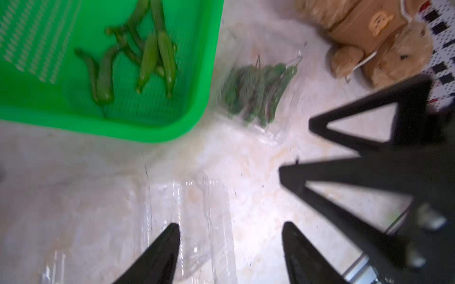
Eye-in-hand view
Input: To get my fingers lined up with the green basket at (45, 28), which way and how far do I move sideways?
Output: left by 11.5 in
Input: Per the end effector's camera, does it need to go up or down to point at the green basket?
Output: up
Input: Lateral offset, tool tip to the container at (261, 42)?
Output: right by 2.8 in
Input: If the end effector travels 4 in straight along where it's pointed, does it stop short of the green basket?
Output: yes
Input: How far should the fingers shift up or down, in the wrist frame, to be in line with the container at (261, 42)?
Output: up by 4.3 in
Input: 5.7 in forward along the gripper axis — would that still leave it short of the container at (261, 42)?
Output: yes
